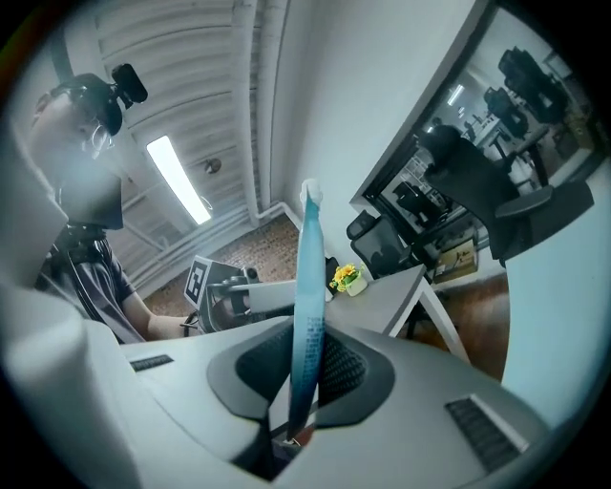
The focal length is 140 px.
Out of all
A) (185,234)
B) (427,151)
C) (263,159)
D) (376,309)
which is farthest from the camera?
(185,234)

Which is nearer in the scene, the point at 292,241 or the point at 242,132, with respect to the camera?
the point at 242,132

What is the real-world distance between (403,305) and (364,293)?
1.102 feet

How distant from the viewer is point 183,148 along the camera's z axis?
3.961ft

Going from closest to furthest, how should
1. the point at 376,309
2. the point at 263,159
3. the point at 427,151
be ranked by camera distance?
the point at 376,309
the point at 427,151
the point at 263,159

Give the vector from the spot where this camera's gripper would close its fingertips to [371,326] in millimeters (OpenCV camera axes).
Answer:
(226, 221, 298)

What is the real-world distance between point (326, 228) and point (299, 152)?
3.956ft

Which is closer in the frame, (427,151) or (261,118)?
(427,151)

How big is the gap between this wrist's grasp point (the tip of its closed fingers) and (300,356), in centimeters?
3.8

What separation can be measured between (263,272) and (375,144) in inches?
91.80

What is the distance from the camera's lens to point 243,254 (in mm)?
2451

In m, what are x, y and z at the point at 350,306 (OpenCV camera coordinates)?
(0.241, 0.333, 0.691)

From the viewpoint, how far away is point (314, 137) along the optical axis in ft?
4.82

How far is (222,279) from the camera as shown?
174 millimetres

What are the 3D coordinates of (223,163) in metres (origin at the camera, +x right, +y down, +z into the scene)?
(-1.169, -1.136, 1.782)

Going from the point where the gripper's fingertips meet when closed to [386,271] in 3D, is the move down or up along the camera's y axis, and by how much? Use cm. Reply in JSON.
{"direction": "down", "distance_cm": 22.5}

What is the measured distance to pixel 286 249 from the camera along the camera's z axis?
2657 millimetres

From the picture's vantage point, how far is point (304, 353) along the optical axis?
73 millimetres

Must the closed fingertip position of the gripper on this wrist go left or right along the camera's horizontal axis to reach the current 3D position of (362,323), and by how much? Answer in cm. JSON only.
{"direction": "right", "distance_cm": 21.8}

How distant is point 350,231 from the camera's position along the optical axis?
56.01 inches

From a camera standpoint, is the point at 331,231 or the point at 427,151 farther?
the point at 331,231

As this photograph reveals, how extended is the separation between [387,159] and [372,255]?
3.085 ft

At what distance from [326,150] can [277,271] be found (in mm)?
1980

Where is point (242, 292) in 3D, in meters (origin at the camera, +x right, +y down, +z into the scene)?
(-0.069, 0.057, 0.150)

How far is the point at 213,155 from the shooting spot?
1562 millimetres

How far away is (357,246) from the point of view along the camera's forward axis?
1.46 meters

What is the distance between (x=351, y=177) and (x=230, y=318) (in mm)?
1579
